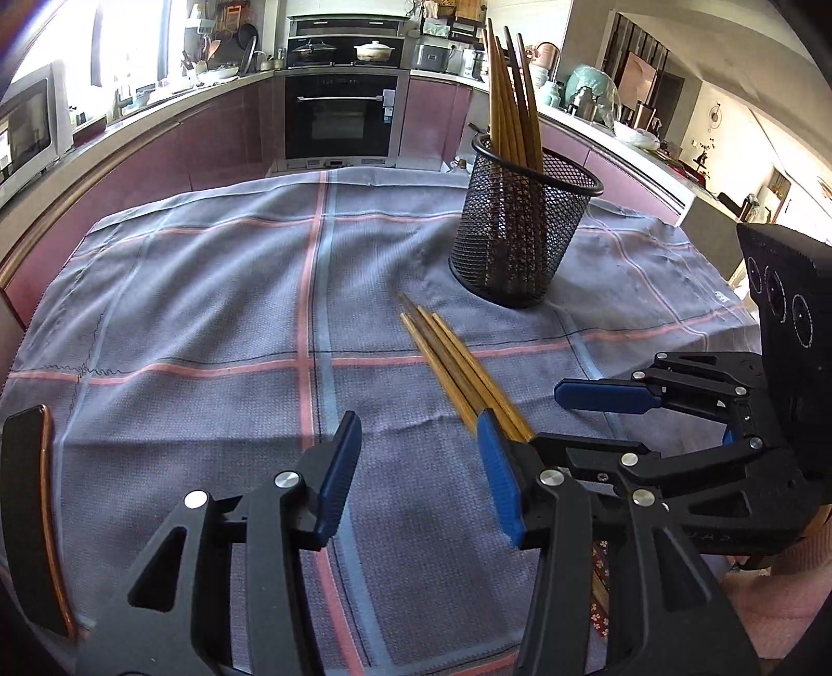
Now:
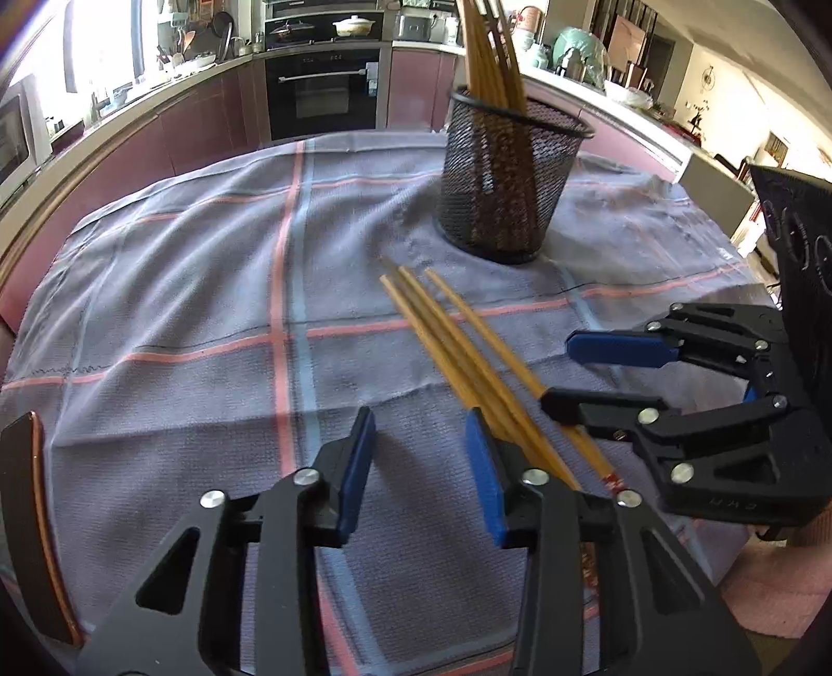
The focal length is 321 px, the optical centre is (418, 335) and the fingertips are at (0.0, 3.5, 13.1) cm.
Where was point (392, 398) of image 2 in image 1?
[408, 427]
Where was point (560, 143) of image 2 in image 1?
[571, 200]
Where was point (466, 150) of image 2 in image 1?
[483, 199]
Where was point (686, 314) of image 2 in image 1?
[669, 363]
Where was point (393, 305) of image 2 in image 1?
[411, 341]
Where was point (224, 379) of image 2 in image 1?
[250, 398]
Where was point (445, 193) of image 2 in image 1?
[462, 238]
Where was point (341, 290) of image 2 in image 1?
[363, 324]
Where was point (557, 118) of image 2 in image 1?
[569, 173]
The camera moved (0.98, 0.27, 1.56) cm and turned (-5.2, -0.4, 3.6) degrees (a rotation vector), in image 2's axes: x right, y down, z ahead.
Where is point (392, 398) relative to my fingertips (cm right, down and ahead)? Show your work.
In image 1: (408, 427)
Lens distortion: small
With the camera's turn undone = (408, 427) rotated by (5.2, 0.4, -3.6) degrees = (415, 397)
Parallax in x = 415 − 392 = 23 px
Pixels from centre = 415 − 418 = -3 px
Depth = (focal length × move right − pixels from centre × move ahead) ÷ parallax = (321 × 0.98 − (-3) × 1.56) ÷ 23 = (314.58 − (-4.68)) ÷ 23 = 319.26 ÷ 23 = 13.9 cm
Right of the camera = (x − centre x) × depth ÷ focal length = (392 − 418) × 13.9 ÷ 321 = -1.1 cm
Down from the camera = (y − centre y) × depth ÷ focal length = (398 − 335) × 13.9 ÷ 321 = 2.7 cm
From the fingertips = (right, down, depth) − fingertips = (-1.1, 2.7, 13.9) − (0.0, 3.5, 13.1) = (-1.1, -0.8, 0.8) cm
Between the fingers? maybe
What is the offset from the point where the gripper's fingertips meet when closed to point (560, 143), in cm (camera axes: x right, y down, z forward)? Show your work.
In image 1: (571, 200)
Lens distortion: too large to triangulate
Depth by eye ≈ 13.2 cm
Right of the camera ≈ 7.4 cm
Down from the camera ≈ -9.9 cm
From the fingertips = (right, down, depth) − fingertips = (7.4, -9.9, 13.2) − (0.0, 3.5, 13.1) = (7.4, -13.4, 0.1) cm
Between the fingers? no
